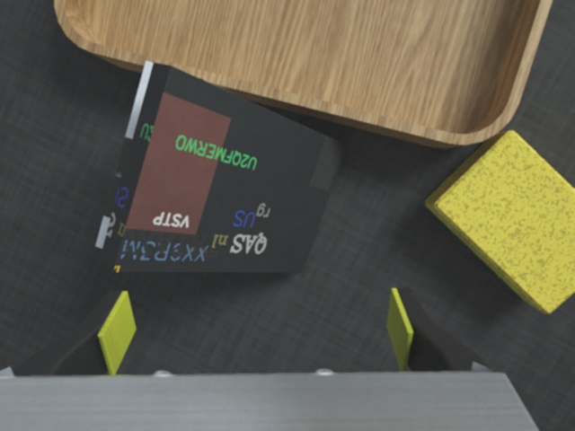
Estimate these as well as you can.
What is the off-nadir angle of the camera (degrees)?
8
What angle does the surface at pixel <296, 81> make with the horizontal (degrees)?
0
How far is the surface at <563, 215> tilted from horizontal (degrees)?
0
